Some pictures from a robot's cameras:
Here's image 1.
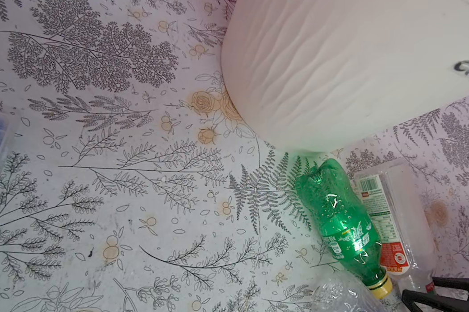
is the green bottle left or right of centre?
Right.
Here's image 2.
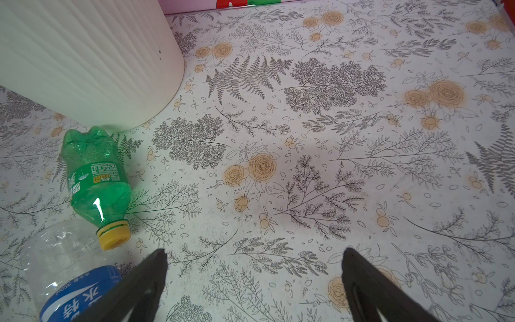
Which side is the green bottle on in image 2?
Left.
